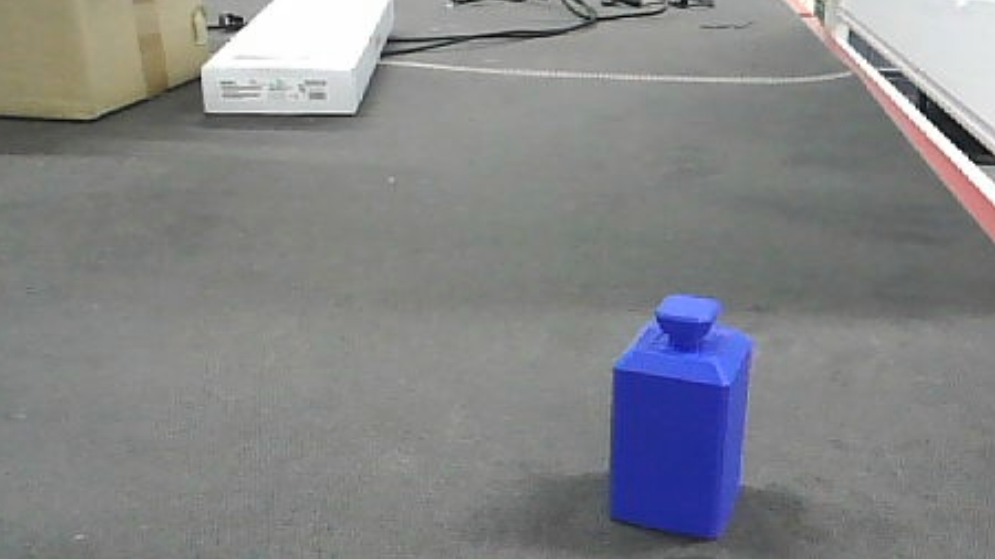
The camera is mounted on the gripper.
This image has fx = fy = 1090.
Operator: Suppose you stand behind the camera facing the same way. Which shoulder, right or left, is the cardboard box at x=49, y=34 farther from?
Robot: right
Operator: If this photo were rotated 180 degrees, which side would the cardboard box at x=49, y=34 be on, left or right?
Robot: right
